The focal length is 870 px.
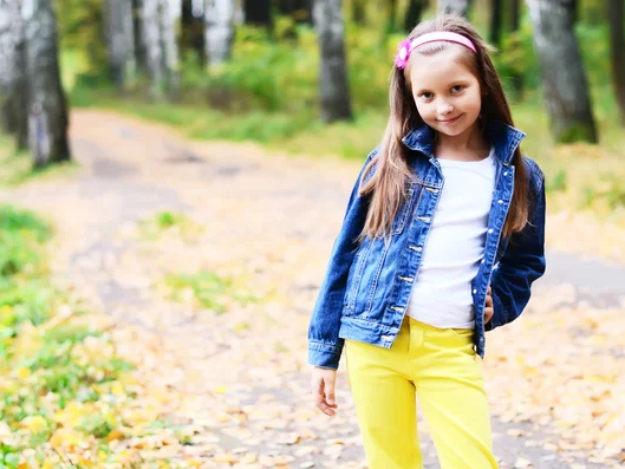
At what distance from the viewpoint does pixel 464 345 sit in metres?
2.75

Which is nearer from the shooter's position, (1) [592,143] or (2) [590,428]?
(2) [590,428]

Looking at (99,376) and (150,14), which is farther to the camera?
(150,14)

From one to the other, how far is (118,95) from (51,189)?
2013cm

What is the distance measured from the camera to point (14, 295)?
699 cm

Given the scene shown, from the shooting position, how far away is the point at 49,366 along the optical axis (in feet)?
18.0

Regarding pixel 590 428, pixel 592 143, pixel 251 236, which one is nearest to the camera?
pixel 590 428

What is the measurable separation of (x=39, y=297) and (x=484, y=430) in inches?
205

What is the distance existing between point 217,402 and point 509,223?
121 inches

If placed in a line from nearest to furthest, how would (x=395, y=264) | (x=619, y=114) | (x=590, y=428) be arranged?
(x=395, y=264) → (x=590, y=428) → (x=619, y=114)

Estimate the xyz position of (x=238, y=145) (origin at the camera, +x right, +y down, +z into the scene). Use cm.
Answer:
(-171, -204, 2007)

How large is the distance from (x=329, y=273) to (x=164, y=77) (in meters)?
28.2

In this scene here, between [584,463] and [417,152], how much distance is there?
2195mm

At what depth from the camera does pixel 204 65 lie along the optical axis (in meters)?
30.9

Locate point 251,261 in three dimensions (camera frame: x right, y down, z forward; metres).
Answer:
(-0.65, 0.29, 9.21)

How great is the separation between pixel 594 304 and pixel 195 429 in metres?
3.70

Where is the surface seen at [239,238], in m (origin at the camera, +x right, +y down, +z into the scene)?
(-0.87, 0.04, 10.37)

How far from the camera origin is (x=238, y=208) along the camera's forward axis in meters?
12.4

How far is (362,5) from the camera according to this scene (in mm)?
35818

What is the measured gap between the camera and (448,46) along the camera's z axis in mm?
2719

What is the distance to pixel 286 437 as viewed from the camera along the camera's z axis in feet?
15.8

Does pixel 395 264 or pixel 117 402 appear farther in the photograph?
pixel 117 402

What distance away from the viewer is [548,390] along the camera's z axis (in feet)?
17.6
